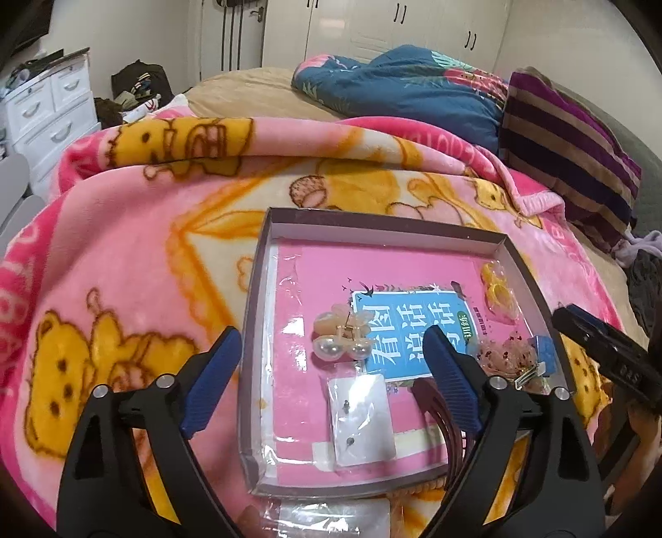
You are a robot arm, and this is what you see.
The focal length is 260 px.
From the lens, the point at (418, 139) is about 0.415 metres away.
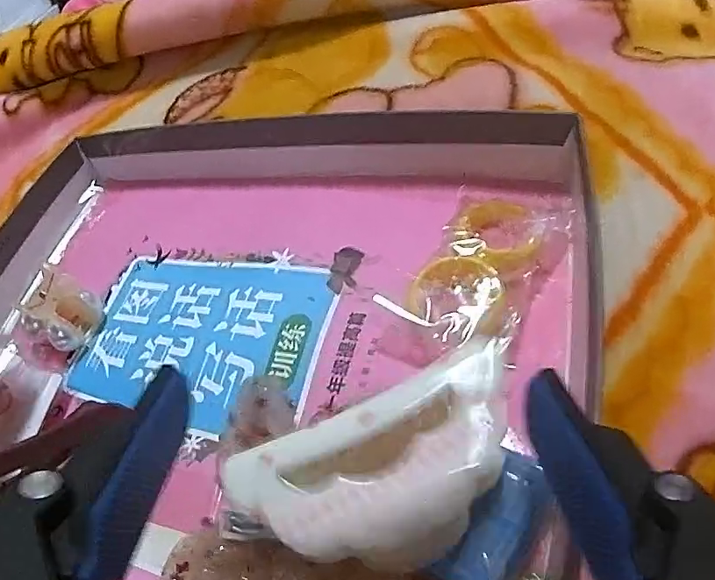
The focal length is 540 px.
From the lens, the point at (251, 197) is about 0.282 metres away.
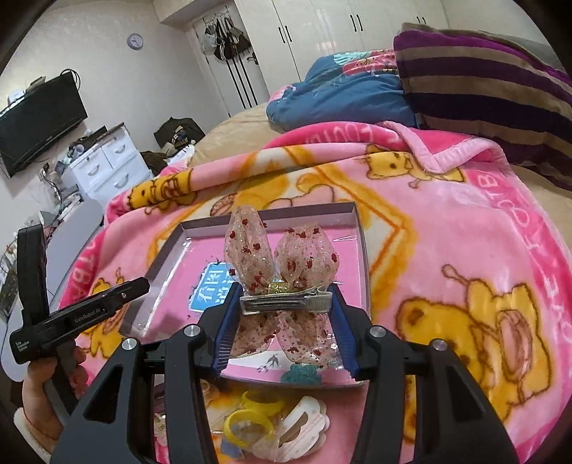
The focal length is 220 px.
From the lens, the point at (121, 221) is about 0.432 metres away.
